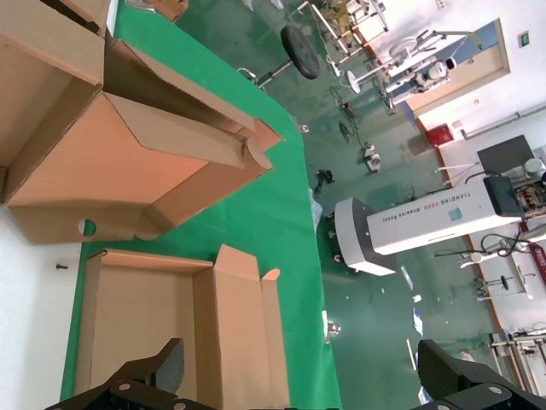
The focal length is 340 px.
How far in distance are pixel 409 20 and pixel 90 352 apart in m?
6.295

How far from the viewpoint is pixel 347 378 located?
2161 mm

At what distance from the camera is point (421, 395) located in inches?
116.10

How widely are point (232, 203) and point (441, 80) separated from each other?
601.2 cm

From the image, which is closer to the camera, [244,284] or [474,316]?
[244,284]

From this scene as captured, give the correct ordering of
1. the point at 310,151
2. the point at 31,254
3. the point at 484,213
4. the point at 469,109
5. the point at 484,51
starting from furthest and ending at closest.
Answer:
the point at 469,109 > the point at 484,51 > the point at 310,151 > the point at 484,213 > the point at 31,254

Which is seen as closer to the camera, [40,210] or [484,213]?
[40,210]

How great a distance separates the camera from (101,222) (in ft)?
1.543

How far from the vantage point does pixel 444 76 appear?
5492 mm

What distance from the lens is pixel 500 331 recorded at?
5.796 metres

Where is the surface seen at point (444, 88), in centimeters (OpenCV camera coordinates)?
(319.9, -223.1, 623.6)

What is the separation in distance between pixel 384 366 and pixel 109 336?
104.96 inches

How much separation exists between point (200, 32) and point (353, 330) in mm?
2384

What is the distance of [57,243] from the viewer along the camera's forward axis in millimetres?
421

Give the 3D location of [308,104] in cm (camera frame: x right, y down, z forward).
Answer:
(33.2, -101.4, 331.1)

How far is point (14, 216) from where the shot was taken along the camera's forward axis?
15.41 inches

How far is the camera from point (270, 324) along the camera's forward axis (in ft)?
2.187

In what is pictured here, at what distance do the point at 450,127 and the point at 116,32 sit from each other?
757.3 centimetres

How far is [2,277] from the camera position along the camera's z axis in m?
0.368

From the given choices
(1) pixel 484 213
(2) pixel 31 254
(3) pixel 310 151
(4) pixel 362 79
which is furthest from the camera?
(4) pixel 362 79

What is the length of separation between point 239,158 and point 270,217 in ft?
1.417

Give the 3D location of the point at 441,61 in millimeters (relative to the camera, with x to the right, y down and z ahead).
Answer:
(2741, -2386, 5447)

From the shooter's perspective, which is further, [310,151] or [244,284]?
[310,151]
